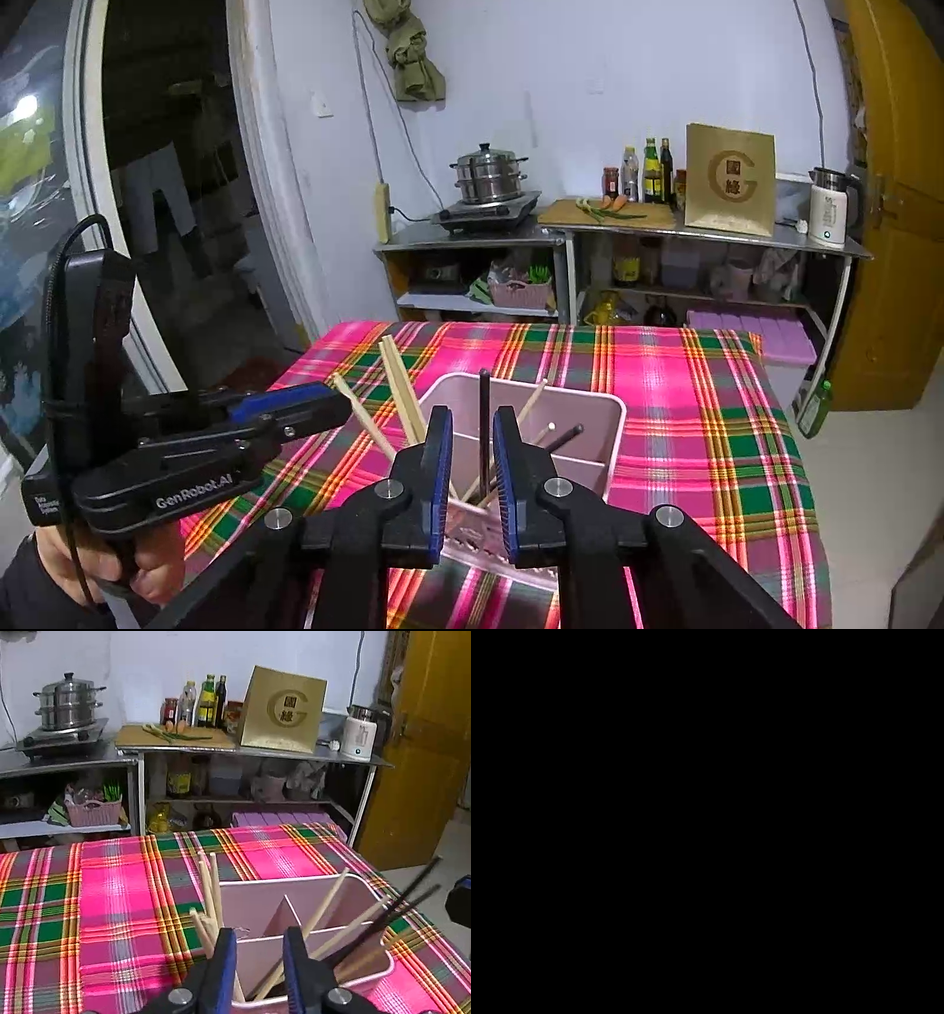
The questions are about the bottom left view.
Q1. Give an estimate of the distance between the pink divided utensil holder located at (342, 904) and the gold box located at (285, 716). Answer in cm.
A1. About 95.8 cm

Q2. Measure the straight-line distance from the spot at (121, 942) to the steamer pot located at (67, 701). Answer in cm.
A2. About 101.8 cm

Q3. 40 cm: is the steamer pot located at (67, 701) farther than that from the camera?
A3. Yes

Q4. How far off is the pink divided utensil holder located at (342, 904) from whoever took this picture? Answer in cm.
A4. About 28.2 cm

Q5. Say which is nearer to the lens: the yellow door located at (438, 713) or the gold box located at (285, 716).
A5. The gold box

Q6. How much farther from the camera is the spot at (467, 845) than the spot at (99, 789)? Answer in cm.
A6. About 127.0 cm

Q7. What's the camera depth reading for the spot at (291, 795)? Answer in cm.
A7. About 160.1 cm

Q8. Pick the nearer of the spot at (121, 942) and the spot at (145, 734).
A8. The spot at (121, 942)

